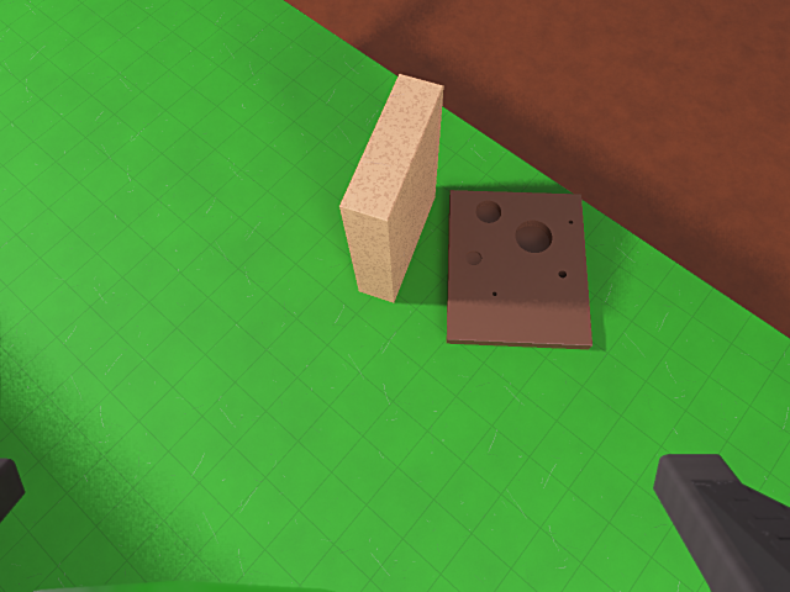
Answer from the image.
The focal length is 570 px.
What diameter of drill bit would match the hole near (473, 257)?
15 millimeters
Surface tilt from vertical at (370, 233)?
0 degrees
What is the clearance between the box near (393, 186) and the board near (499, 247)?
14 millimeters
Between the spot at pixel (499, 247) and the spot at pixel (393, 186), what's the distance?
176 millimeters
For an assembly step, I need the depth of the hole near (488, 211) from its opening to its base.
9 millimeters
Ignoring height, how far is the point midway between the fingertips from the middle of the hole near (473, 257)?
228 millimeters
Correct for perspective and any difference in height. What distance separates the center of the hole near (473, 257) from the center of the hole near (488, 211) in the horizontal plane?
51 millimeters
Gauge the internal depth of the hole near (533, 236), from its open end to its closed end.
12 millimeters
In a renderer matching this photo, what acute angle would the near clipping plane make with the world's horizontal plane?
21 degrees
